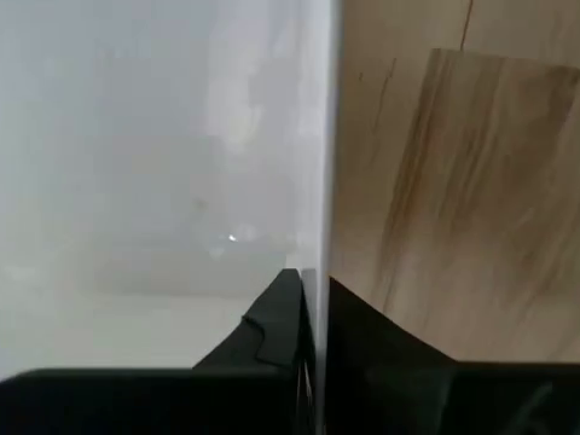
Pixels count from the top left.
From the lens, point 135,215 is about 166 millimeters away.
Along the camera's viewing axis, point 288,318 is 75 millimeters out.
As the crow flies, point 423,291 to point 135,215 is 121 millimeters.
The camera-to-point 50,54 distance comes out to 150 millimeters.
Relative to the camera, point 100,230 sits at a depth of 171 millimeters.
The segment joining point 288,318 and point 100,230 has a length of 129 millimeters.
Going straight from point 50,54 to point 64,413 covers 161 millimeters.
